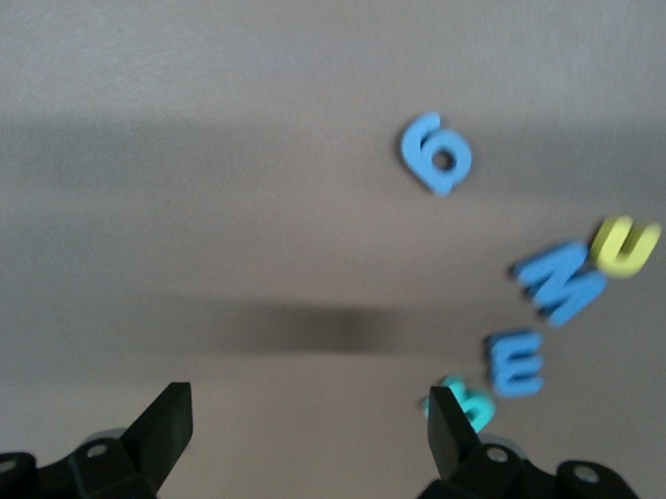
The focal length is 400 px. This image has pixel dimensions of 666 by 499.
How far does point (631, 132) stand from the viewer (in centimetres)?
17.6

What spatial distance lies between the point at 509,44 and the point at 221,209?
14.6cm

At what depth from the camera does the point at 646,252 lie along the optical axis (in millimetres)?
187

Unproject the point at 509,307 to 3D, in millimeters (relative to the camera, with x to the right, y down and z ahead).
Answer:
(89, 28, 207)

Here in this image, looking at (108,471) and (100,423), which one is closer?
(108,471)

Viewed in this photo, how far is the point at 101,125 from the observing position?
7.18 inches

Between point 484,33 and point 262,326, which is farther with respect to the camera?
point 262,326

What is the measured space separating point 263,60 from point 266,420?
0.634ft

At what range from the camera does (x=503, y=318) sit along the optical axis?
0.210m

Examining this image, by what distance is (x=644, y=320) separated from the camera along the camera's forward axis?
20.8cm

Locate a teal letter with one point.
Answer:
(464,400)

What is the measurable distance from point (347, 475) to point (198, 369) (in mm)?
115

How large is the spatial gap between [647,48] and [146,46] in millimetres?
209

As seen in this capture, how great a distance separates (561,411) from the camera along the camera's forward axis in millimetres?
229

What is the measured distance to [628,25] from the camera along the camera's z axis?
162 millimetres

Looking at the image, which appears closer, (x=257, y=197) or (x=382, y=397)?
(x=257, y=197)

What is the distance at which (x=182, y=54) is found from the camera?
0.561 feet

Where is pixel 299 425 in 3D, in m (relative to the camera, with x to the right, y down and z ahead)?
(-0.022, 0.102, 0.238)
